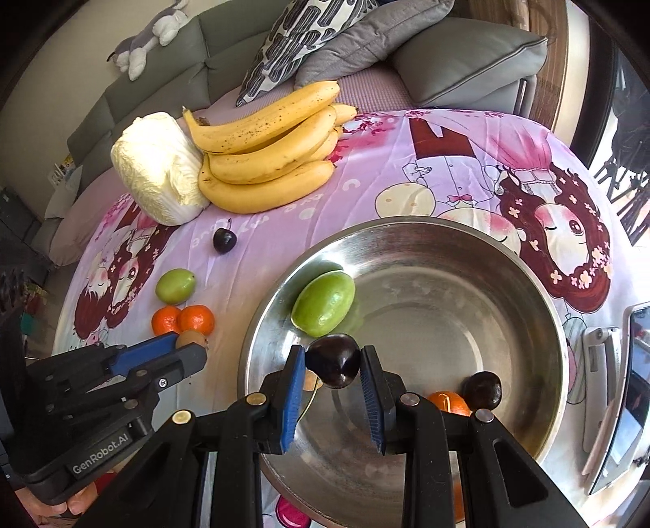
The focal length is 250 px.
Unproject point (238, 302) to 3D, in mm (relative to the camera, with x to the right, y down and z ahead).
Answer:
(-88, 16, 229)

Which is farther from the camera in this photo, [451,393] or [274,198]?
[274,198]

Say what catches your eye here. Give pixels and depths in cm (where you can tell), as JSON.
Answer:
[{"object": "glossy dark plum", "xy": [334, 360], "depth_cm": 11.5}, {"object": "steel bowl", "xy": [549, 325]}]

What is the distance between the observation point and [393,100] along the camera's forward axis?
36.3cm

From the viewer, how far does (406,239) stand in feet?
0.633

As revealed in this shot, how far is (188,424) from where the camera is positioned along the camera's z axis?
6.3cm

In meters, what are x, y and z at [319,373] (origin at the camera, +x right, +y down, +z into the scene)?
(-0.005, 0.043, 0.118)

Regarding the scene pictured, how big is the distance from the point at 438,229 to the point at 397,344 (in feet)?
0.310

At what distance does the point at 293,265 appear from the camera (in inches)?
7.72

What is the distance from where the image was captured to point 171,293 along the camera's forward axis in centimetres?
22.9

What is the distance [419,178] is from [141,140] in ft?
1.026

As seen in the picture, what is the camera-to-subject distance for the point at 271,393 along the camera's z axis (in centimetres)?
8.8

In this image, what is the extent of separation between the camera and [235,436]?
0.061m

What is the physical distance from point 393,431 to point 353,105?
48.7cm

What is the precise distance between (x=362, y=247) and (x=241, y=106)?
563mm

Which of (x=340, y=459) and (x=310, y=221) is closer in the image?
(x=340, y=459)

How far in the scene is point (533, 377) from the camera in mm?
128

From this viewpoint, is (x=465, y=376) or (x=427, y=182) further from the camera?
(x=427, y=182)
